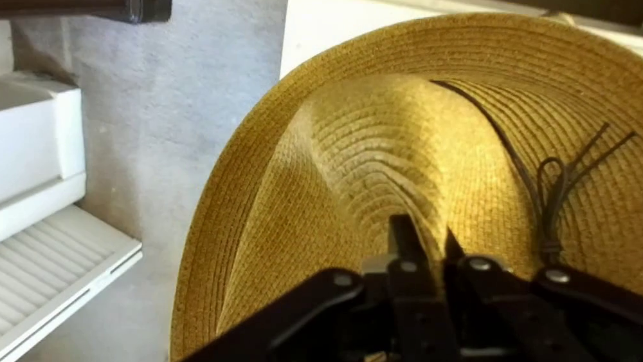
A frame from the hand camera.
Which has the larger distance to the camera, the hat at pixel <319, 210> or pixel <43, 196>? Of the hat at pixel <319, 210> and pixel <43, 196>, the one farther from the camera is pixel <43, 196>.
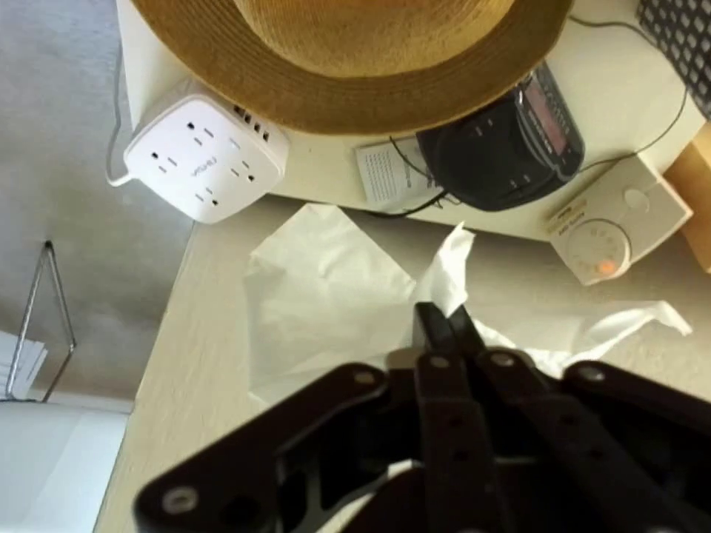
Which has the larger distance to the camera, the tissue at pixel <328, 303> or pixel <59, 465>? Of the tissue at pixel <328, 303> and pixel <59, 465>, the one farther from the camera is pixel <59, 465>.
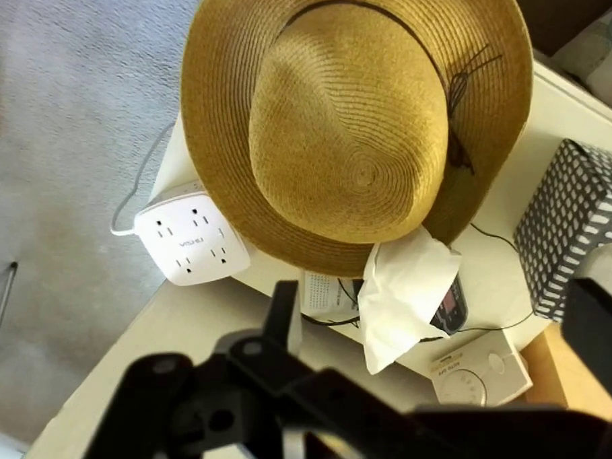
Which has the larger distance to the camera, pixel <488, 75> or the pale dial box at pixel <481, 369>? Of pixel <488, 75> and the pale dial box at pixel <481, 369>, the one farther from the camera is the pale dial box at pixel <481, 369>.
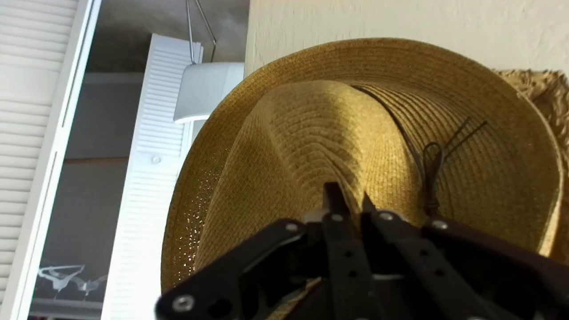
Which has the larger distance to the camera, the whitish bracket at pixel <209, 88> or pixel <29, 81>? Of the whitish bracket at pixel <209, 88> and pixel <29, 81>, the one farther from the camera is the whitish bracket at pixel <209, 88>.
